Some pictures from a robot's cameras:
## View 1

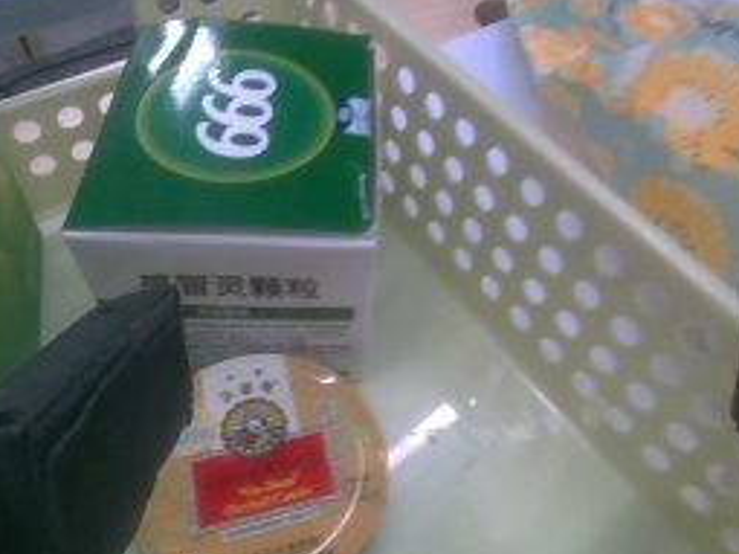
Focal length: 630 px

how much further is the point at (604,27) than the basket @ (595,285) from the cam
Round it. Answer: Approx. 18 cm
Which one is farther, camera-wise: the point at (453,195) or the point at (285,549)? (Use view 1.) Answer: The point at (453,195)
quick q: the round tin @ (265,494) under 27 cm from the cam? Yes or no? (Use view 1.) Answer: Yes
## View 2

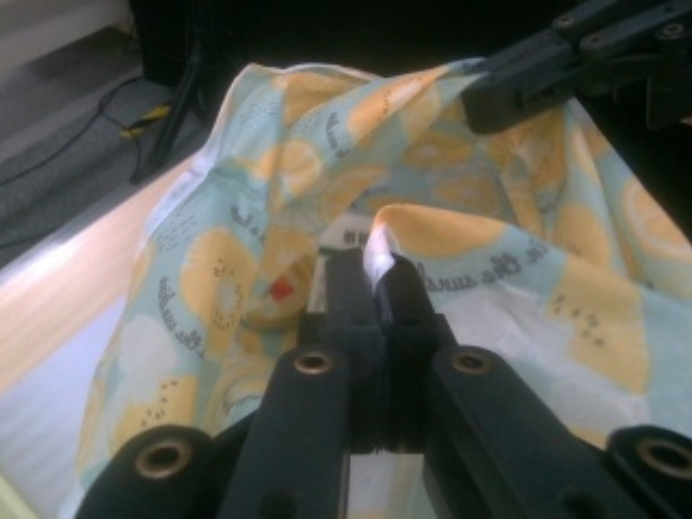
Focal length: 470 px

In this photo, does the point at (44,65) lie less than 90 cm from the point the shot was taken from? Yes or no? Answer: No
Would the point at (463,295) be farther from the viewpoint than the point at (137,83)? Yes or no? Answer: No
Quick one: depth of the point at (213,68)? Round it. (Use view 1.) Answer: Approx. 19 cm
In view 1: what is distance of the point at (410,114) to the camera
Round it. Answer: Approx. 22 cm
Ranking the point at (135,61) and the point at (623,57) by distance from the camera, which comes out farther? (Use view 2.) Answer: The point at (135,61)
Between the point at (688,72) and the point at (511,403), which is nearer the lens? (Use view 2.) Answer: The point at (511,403)
